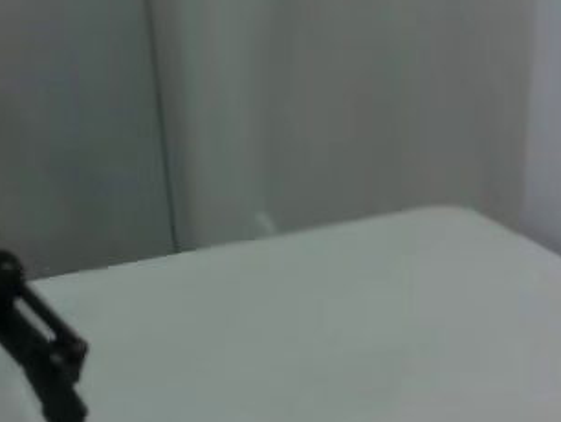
- From where this photo was taken, how far away is the spot at pixel (182, 26)? A rough figure will do. Tell me briefly.
- The spot at pixel (182, 26) sits about 176 centimeters away.
- camera to the spot at pixel (250, 299) distance pls
A rough figure will do. Tell me briefly.
- Depth: 75 centimeters.
- Looking at this photo, is the spot at pixel (99, 11) farther from the camera than the spot at pixel (541, 340)?
- Yes
